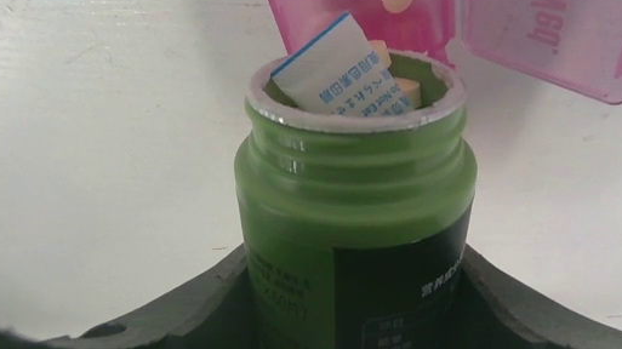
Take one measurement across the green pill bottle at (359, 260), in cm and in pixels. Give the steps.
Real size ≈ 4.5 cm
Endpoints: (247, 268), (462, 254)
Size in the image = √((462 - 247)² + (268 - 254)²) = 215 px
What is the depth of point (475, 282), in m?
0.098
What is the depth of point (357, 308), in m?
0.092
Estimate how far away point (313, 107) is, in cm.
10.0
